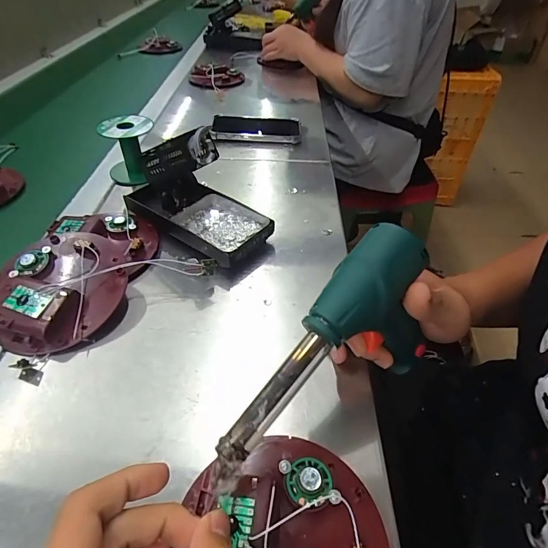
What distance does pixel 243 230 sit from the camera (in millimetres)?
403

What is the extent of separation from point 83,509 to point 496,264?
389 millimetres

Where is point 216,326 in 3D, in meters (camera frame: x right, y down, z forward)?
(-0.051, 0.046, 0.323)

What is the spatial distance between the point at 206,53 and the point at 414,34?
57.8 cm

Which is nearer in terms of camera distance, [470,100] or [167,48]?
[167,48]

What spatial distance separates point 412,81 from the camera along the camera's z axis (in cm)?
79.0

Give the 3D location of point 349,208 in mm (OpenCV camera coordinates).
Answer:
(213, -183, 1030)

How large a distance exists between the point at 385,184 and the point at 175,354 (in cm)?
84.2

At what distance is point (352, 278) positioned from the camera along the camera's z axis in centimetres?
22.3

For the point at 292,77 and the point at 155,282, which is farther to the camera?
the point at 292,77

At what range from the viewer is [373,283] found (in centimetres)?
21.8

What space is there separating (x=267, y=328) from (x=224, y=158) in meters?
0.325

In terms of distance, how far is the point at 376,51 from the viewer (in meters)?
0.708

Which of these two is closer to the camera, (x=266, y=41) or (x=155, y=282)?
(x=155, y=282)

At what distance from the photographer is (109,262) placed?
34.8cm

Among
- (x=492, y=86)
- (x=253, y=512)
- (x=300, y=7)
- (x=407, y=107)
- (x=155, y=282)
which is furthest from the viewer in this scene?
(x=492, y=86)

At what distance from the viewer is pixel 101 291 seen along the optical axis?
329 mm

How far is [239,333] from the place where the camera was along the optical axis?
32.1 centimetres

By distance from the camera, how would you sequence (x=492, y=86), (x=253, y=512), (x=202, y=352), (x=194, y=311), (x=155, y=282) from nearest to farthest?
(x=253, y=512) → (x=202, y=352) → (x=194, y=311) → (x=155, y=282) → (x=492, y=86)

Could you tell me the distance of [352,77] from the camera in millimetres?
761

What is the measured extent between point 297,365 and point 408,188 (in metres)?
0.932

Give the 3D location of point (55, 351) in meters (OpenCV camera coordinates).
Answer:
(-0.180, 0.064, 0.304)

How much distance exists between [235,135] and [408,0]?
0.412 metres
